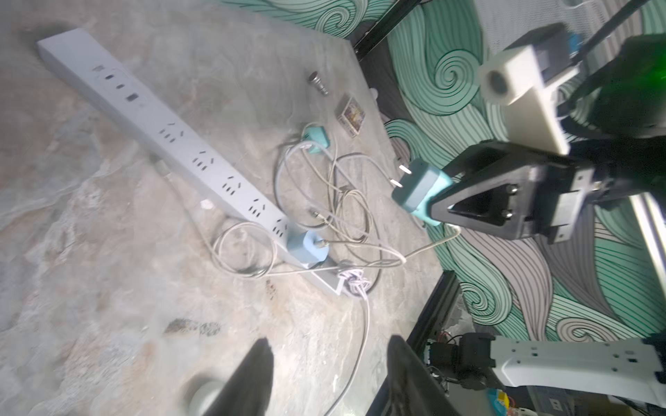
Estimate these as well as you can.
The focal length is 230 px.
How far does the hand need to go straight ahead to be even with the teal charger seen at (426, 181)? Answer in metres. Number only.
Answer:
0.127
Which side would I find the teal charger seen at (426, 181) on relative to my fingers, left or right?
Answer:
right
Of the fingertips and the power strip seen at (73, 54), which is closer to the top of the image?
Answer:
the power strip seen at (73, 54)
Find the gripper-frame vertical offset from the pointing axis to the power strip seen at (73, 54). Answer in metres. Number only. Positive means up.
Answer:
0.116
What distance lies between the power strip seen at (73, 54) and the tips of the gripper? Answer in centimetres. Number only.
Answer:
35.8
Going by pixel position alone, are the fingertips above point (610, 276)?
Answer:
no
